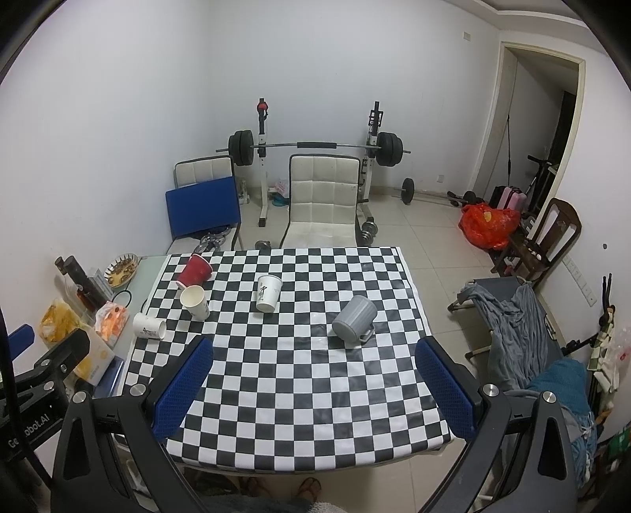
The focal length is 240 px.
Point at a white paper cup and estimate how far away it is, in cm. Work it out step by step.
Pixel: (268, 289)
Edge pixels: (262, 311), (272, 275)
Size in the image = √((272 - 262)² + (311 - 275)²) = 37 px
Physical size ≈ 10.5 cm
Distance = focal length × physical size / size in the image = 240 × 10.5 / 37 = 68.1 cm
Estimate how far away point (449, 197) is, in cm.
263.3
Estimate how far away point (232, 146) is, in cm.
174.5
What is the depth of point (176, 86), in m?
1.067
